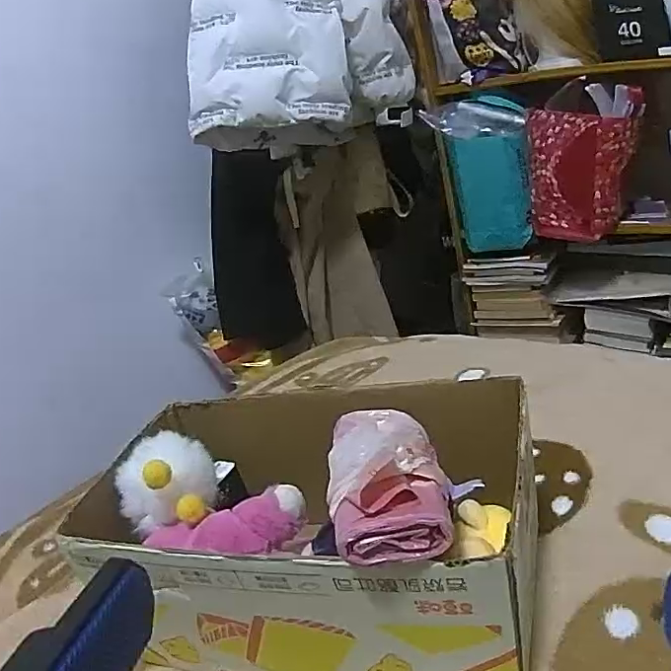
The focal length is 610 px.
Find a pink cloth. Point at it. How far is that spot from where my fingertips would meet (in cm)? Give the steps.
Where the fingertips would meet: at (414, 556), depth ≈ 12.9 cm
Pink cloth: at (387, 480), depth ≈ 23.1 cm
Ahead = object depth − fingertip depth = 23.1 − 12.9 = 10.2 cm
Right of the fingertips ≈ -1.0 cm
Down from the fingertips ≈ -0.1 cm
Straight-line distance = √(ahead² + right² + down²) = √(10.2² + (-1.0)² + (-0.1)²) = 10.2 cm
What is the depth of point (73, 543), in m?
0.275
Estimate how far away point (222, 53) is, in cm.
92.6
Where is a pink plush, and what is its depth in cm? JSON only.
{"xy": [260, 524], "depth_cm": 29.1}
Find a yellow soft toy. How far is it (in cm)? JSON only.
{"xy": [480, 524], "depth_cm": 27.8}
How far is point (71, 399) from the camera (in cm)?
120.9
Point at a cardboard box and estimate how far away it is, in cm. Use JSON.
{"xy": [413, 631], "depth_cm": 25.3}
